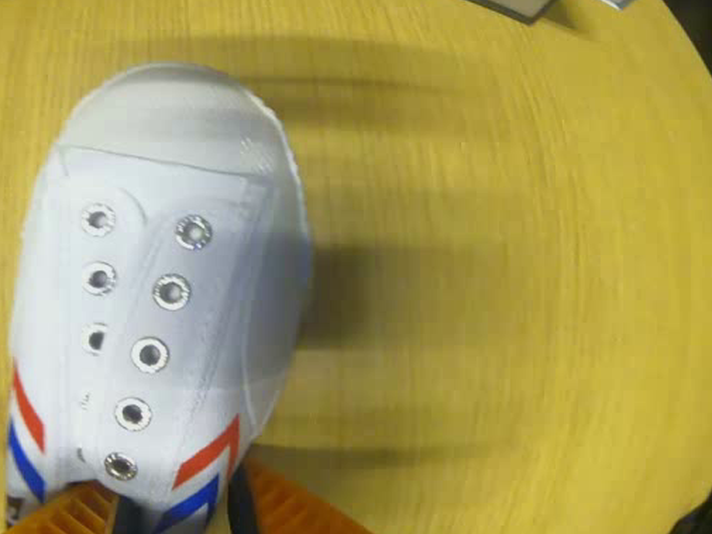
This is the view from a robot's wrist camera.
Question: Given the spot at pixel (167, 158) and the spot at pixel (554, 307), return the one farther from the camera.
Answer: The spot at pixel (554, 307).

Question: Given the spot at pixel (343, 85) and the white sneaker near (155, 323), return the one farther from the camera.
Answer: The spot at pixel (343, 85).

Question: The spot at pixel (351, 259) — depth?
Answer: Approx. 16.7 centimeters.

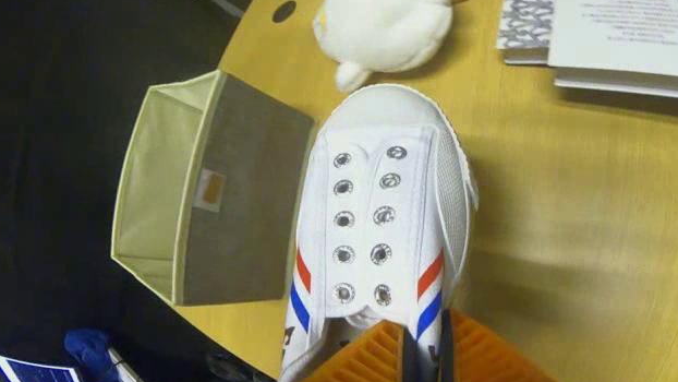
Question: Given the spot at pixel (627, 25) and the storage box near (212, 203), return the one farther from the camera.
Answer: The storage box near (212, 203).

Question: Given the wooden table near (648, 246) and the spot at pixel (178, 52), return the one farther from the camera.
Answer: The spot at pixel (178, 52).

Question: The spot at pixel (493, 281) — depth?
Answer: Approx. 31.8 centimeters.

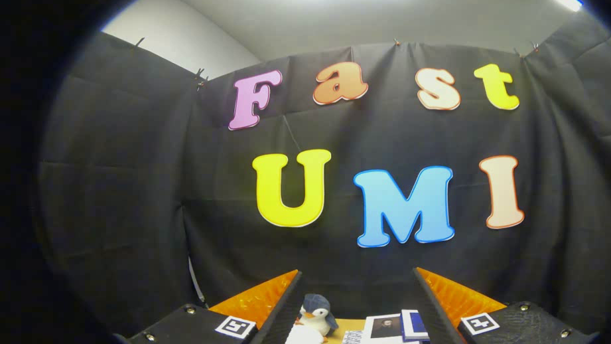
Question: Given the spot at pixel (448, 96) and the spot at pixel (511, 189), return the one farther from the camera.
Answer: The spot at pixel (448, 96).

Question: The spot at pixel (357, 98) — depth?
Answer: Approx. 81.6 centimeters.

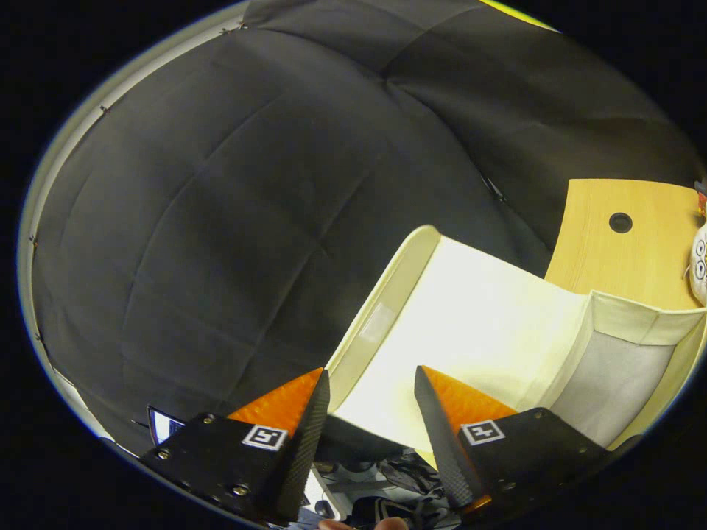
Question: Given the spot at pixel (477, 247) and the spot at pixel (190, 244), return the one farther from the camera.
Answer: The spot at pixel (477, 247).

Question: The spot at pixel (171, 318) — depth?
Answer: Approx. 51.7 centimeters.

